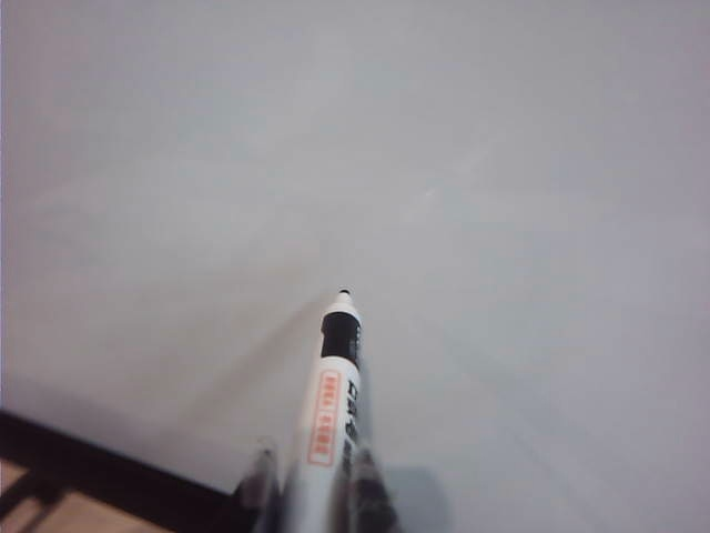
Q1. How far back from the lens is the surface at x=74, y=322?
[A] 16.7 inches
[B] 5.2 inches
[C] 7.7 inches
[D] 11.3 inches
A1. [D] 11.3 inches

